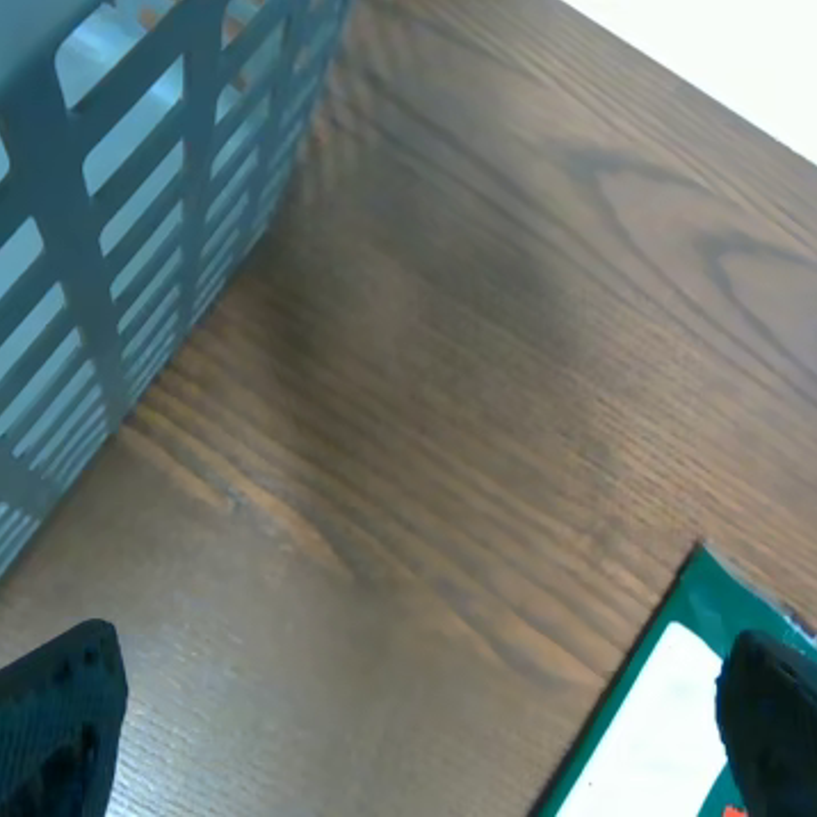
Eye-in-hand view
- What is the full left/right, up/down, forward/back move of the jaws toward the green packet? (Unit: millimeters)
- right by 99 millimeters; down by 209 millimeters; forward by 148 millimeters
